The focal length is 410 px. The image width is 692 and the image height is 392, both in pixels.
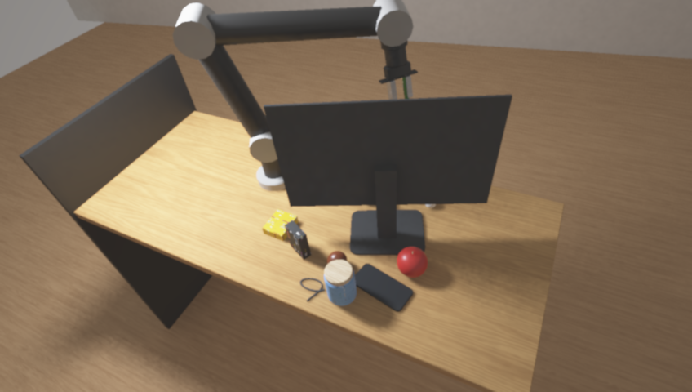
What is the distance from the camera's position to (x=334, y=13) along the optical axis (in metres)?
1.090

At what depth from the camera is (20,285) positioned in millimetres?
2302

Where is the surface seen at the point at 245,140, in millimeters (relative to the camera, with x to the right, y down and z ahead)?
(-398, -221, 1628)

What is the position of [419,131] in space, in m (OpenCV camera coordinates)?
(0.171, -0.152, 0.965)

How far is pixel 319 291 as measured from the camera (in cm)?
112.2

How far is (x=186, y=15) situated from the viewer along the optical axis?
1.019m

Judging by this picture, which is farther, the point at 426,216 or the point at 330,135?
the point at 426,216

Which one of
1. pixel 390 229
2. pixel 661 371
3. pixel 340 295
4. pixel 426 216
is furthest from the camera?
pixel 661 371

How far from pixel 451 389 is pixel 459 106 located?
131.8cm

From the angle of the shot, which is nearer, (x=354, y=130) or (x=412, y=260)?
(x=354, y=130)

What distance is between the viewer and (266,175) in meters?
1.404

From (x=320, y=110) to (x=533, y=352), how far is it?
0.748m

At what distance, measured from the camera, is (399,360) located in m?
1.837

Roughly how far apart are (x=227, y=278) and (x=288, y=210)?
291 millimetres

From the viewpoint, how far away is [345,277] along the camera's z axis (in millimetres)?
1021

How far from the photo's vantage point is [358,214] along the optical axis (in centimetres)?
129.5

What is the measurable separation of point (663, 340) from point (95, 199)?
2375mm
